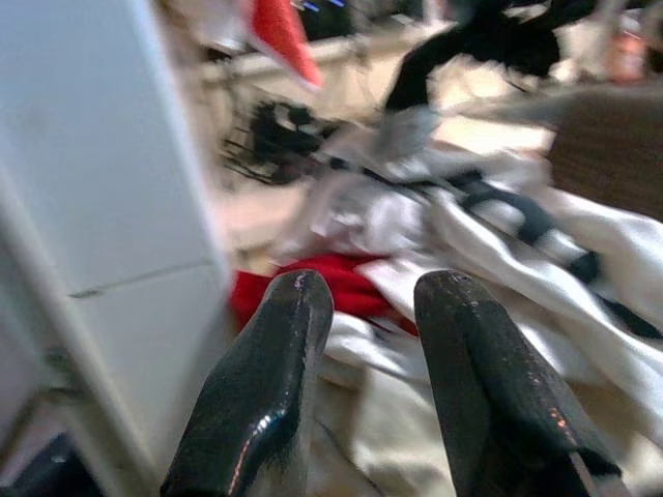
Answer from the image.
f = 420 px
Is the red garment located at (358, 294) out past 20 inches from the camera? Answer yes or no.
No.
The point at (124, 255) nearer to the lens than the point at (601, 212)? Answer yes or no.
No.
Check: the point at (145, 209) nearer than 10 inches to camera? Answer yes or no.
No.
